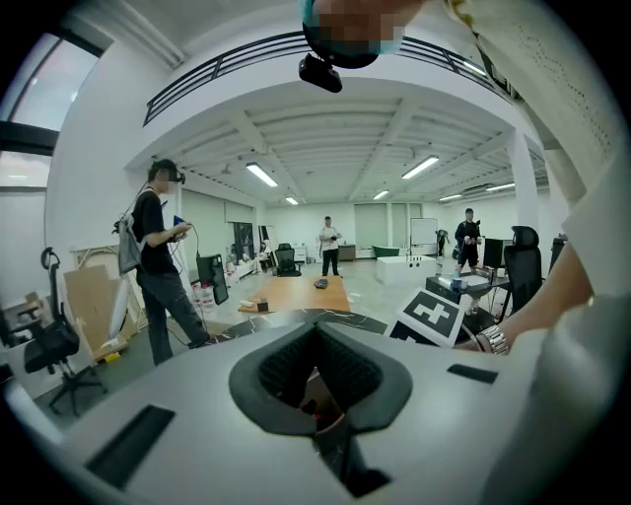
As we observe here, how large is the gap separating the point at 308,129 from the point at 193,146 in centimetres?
190.2

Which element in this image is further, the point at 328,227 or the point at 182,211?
the point at 328,227

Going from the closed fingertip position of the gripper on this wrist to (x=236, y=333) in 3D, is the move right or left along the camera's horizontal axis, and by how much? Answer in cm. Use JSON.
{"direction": "left", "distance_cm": 36.1}

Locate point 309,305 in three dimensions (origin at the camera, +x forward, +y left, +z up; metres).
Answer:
(1.355, 0.080, -0.499)

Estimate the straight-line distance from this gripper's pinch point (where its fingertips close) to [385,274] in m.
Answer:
4.080

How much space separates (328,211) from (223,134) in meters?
4.069

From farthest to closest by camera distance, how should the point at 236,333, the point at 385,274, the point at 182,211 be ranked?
the point at 385,274, the point at 182,211, the point at 236,333

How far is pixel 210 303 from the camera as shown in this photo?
256.3cm

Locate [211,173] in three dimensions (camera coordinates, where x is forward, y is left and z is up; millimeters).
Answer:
(2808, 2473, 1850)

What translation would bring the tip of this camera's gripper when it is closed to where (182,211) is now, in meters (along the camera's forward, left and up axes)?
(2.445, 2.959, 0.948)

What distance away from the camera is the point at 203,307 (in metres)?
2.516

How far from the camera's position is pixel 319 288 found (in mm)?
1773

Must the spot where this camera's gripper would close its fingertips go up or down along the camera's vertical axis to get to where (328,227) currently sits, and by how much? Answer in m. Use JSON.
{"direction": "up", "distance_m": 0.771}

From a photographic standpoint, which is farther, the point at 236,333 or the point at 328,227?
the point at 328,227

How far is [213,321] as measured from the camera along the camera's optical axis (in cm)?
212.9

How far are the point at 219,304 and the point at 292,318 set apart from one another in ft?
9.856

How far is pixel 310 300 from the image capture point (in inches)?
57.35

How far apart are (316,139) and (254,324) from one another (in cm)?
270.8

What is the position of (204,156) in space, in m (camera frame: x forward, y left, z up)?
(2.091, 2.096, 1.784)

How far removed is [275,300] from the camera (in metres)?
1.469

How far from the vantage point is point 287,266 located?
155.82 inches

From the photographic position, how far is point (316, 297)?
59.94 inches

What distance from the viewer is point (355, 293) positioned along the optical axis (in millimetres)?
3269

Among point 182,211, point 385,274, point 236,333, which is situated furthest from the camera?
point 385,274

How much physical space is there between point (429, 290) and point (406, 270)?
2444 mm

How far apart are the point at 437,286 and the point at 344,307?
3.415ft
